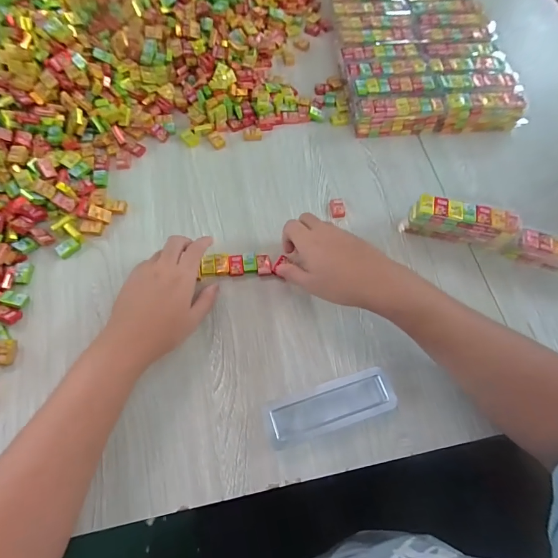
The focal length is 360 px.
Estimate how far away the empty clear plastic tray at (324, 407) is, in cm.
38.7
